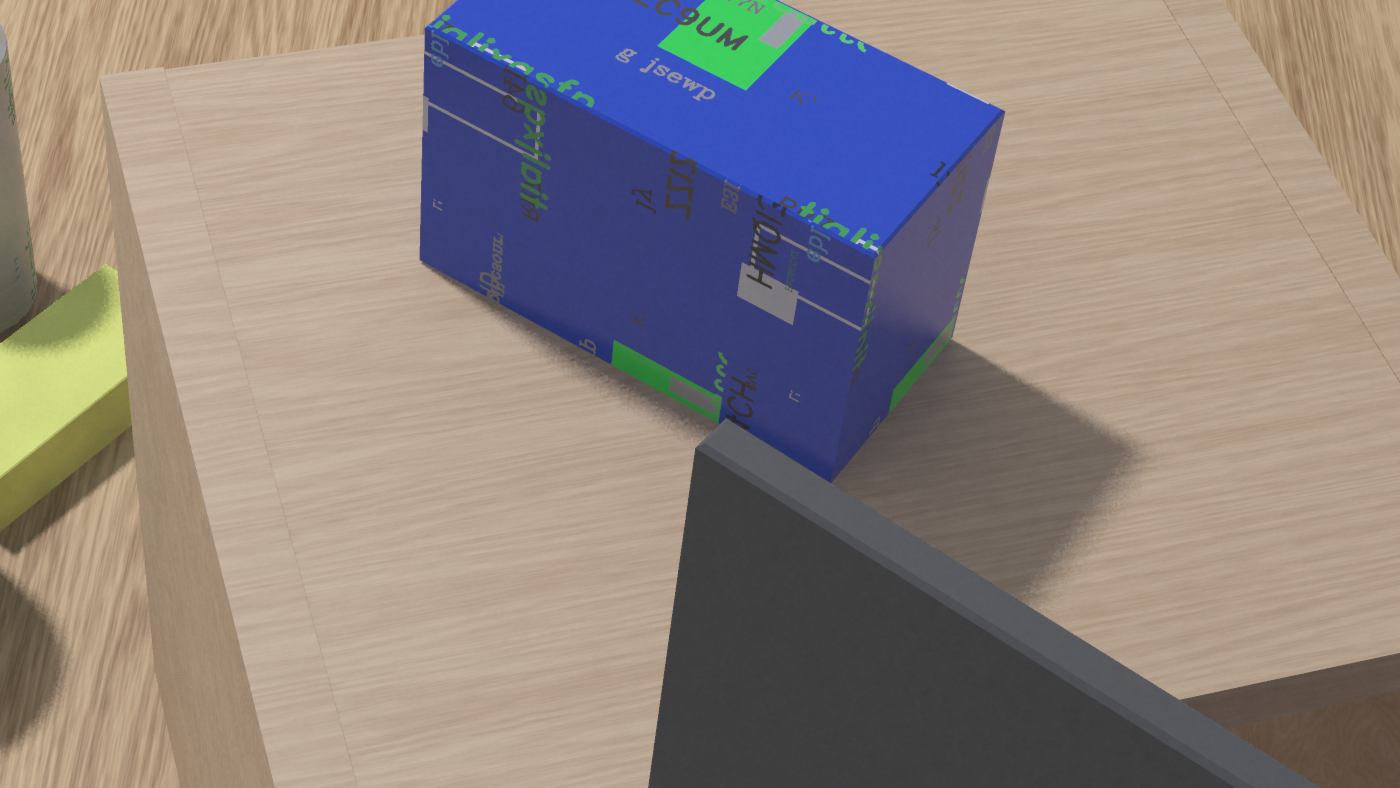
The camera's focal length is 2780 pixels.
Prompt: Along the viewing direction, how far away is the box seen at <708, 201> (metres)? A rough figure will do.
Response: The depth is 0.65 m.

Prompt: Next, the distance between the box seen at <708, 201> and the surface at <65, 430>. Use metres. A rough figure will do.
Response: Estimated: 0.43 m.

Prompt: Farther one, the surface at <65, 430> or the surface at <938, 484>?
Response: The surface at <65, 430> sits farther back.

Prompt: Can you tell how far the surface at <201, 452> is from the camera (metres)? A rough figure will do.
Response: I'd estimate 0.68 m.

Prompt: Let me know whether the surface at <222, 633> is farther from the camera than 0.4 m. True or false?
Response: True

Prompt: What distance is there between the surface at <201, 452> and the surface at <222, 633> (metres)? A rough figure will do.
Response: They're about 0.04 m apart.

